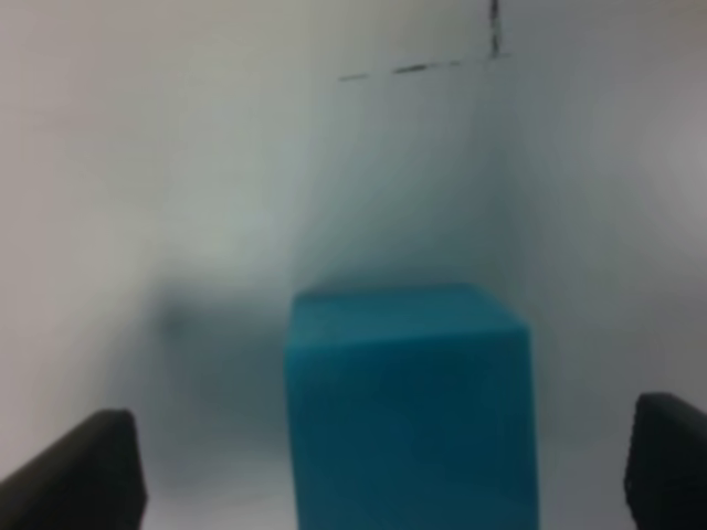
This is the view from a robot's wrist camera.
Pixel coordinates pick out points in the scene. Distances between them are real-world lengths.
What's the length of the vector from the spot at column 343, row 232 to the spot at column 155, row 502? 0.067 m
Checking: how far is the spot at column 224, row 395 from my camera right now? 0.132 m
Depth reading at the spot at column 513, row 445? 0.105 m
What's the z-distance of the spot at column 425, row 496 from the camera? 0.105 m
Quick one: depth of the spot at column 155, row 502? 0.136 m
Could you estimate how far the spot at column 464, row 180 is from the camera? 0.128 m
How far do you reckon the spot at column 271, row 186 is from the spot at column 425, row 496? 0.062 m
Q: distance between the spot at column 464, row 180 and the spot at column 224, row 395? 0.063 m
